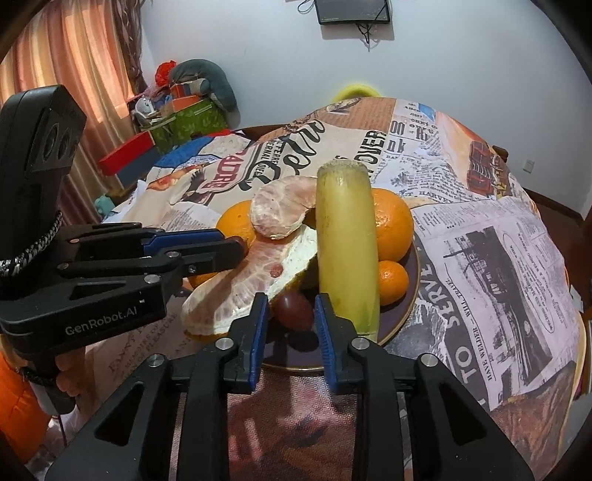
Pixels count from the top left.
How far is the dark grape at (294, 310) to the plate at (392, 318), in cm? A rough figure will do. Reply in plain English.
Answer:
The distance separating the dark grape at (294, 310) and the plate at (392, 318) is roughly 7 cm.
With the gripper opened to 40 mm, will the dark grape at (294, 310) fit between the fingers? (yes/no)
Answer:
yes
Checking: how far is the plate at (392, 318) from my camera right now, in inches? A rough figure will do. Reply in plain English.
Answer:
The plate at (392, 318) is at a depth of 6 in.
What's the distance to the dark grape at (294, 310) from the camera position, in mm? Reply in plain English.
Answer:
The depth of the dark grape at (294, 310) is 129 mm.
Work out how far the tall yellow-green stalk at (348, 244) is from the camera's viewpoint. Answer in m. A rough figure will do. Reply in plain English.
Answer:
The tall yellow-green stalk at (348, 244) sits 0.13 m from the camera.
